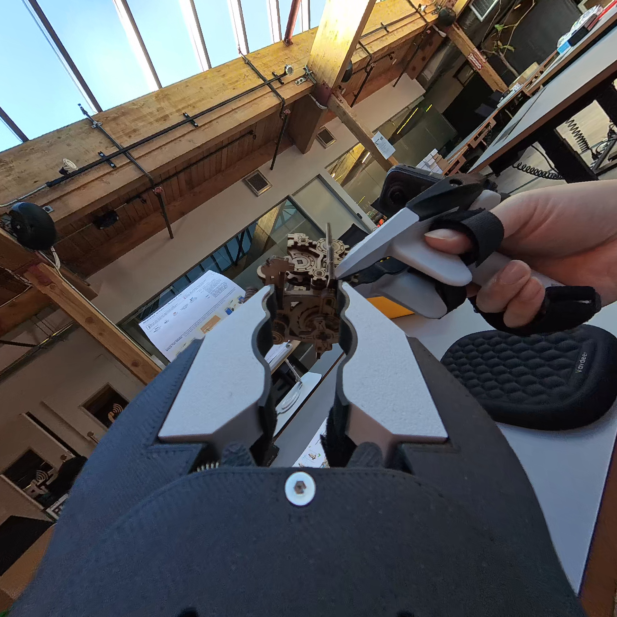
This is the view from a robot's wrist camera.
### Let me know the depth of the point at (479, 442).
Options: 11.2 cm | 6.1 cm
6.1 cm

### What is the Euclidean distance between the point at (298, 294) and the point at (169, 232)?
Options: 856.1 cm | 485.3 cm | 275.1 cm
485.3 cm

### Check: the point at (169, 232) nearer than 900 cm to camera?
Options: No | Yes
Yes

